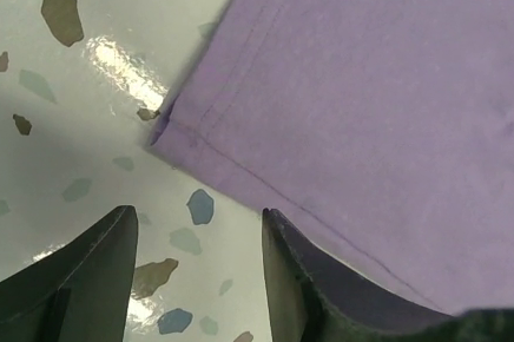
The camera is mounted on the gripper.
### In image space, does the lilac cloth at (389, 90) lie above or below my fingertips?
Above.

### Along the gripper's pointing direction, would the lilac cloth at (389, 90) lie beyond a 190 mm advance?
No.

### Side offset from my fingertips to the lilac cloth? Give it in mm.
right by 92

